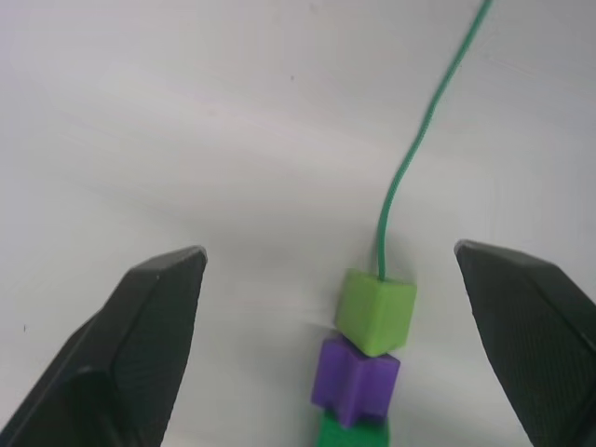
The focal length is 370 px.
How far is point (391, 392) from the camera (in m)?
0.144
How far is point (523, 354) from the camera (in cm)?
7.2
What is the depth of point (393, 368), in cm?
14.2
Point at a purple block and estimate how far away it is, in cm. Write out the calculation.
Position in the image: (355, 384)
Endpoints: (316, 374), (391, 394)
Span in pixels = sqrt((391 - 316)**2 + (394 - 374)**2) = 78 px
Physical span ~ 3.1 cm
Distance from the camera = focal length * physical span / span in pixels = 370 * 3.1 / 78 = 14.7 cm
